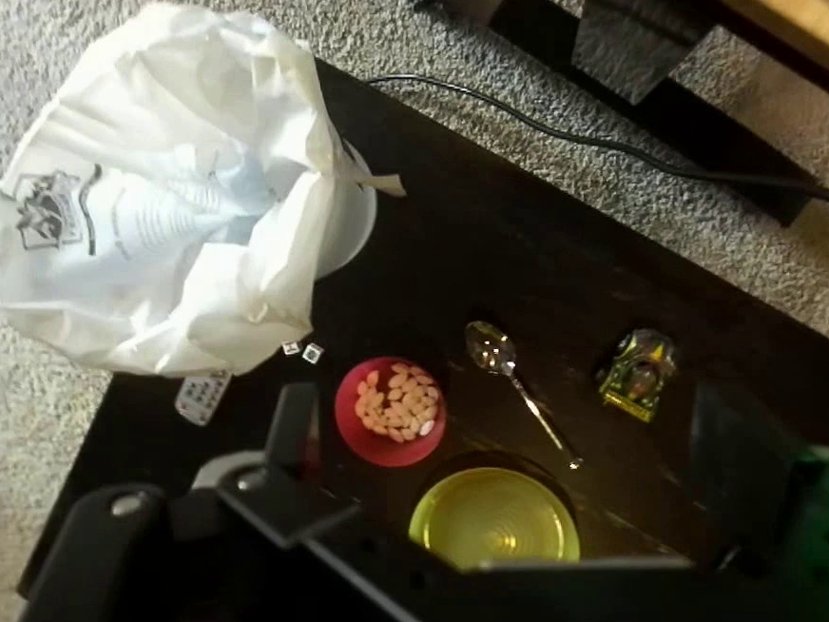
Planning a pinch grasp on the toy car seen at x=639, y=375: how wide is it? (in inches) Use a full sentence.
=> Width-wise, the toy car seen at x=639, y=375 comes in at 2.3 inches.
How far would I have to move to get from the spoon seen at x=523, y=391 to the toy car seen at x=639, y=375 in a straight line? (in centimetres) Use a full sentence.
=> The actual distance between the spoon seen at x=523, y=391 and the toy car seen at x=639, y=375 is close to 11.9 centimetres.
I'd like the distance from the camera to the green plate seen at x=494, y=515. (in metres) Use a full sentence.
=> The distance between the lens and the green plate seen at x=494, y=515 is 0.784 metres.
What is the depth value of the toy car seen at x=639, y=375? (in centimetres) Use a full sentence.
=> In this image, the depth of the toy car seen at x=639, y=375 is roughly 70.6 centimetres.
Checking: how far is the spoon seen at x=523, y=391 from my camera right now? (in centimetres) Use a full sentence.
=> The spoon seen at x=523, y=391 has a depth from the camera of 75.3 centimetres.
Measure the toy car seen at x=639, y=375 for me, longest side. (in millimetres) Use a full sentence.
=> The estimate for the length of the toy car seen at x=639, y=375 is 86 millimetres.
